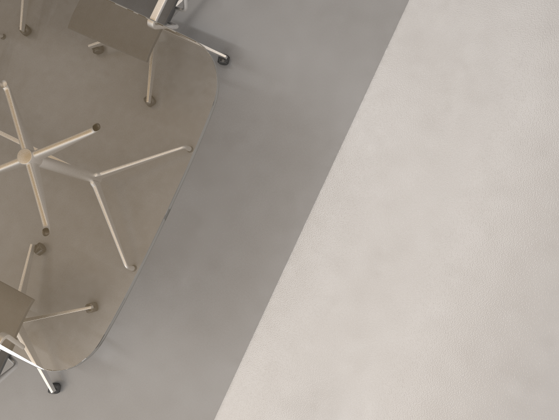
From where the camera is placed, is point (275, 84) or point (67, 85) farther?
point (275, 84)

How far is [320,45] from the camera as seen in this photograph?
2.71 meters

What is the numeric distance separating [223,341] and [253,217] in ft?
1.98

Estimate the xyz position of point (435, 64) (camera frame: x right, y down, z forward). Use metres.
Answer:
(0.74, -0.69, 2.62)

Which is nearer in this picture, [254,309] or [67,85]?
[67,85]

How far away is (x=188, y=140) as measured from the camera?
200 cm

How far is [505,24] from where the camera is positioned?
2.58 meters

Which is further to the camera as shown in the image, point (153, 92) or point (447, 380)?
point (447, 380)

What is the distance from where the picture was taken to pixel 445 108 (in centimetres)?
259

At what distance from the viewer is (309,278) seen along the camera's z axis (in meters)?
2.61

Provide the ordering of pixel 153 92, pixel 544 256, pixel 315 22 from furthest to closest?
pixel 315 22 → pixel 544 256 → pixel 153 92

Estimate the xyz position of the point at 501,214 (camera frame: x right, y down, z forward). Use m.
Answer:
(1.00, 0.02, 2.51)

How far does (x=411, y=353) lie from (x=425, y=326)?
13 cm

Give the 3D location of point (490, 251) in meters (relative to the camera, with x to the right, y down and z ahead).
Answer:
(0.95, 0.19, 2.50)

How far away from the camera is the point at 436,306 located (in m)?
2.51

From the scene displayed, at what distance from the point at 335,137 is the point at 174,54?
0.92m

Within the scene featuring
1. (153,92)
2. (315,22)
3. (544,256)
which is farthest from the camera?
(315,22)

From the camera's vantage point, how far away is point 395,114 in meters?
2.62

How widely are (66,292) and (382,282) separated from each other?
1359mm

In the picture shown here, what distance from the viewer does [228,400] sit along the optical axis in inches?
103

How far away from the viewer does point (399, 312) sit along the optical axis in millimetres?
2537

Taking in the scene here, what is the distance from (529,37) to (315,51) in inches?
39.1

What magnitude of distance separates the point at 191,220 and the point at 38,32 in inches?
42.0
